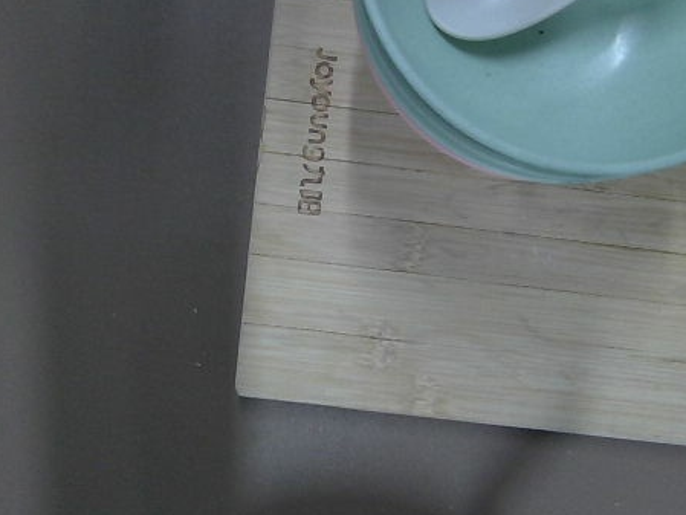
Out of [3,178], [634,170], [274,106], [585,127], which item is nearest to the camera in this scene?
[634,170]

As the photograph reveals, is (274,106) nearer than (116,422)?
Yes

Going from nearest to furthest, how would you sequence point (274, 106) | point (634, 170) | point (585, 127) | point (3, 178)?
point (634, 170)
point (585, 127)
point (274, 106)
point (3, 178)

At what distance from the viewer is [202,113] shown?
0.312m

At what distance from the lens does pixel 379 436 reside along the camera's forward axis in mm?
331

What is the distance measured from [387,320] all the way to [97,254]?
13.5 centimetres

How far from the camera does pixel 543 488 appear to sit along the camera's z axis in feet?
1.091

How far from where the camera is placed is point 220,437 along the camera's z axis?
1.095 feet

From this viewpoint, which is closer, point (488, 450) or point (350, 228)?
point (350, 228)

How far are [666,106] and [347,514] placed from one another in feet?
0.752

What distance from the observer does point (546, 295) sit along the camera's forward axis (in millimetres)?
306

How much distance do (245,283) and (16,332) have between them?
108mm

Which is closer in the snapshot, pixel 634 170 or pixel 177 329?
pixel 634 170

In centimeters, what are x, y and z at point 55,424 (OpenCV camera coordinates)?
(-13.3, 7.7, 33.6)

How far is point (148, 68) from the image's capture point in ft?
1.018

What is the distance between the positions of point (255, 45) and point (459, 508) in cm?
23.2

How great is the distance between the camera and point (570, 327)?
30.8cm

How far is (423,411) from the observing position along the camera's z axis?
0.315 meters

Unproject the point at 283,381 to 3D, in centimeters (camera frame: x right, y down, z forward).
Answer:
(-2.6, 5.4, 31.4)

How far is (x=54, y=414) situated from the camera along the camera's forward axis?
1.099 ft

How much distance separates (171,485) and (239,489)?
0.032m

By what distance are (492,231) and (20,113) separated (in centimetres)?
21.5

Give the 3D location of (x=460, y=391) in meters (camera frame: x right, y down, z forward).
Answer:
(0.052, 0.059, 0.313)
